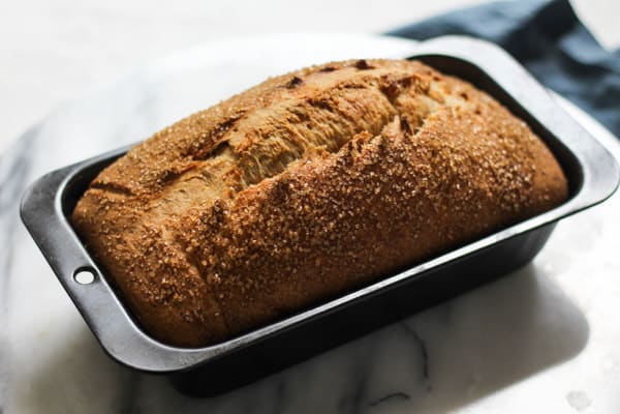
Along the camera's viewing axis, the golden brown crust is 0.606 meters out.
Along the camera's viewing axis, the spot at (234,302) is 0.593 meters out.
Along the camera's viewing axis, the spot at (234,311) is 0.593 meters out.
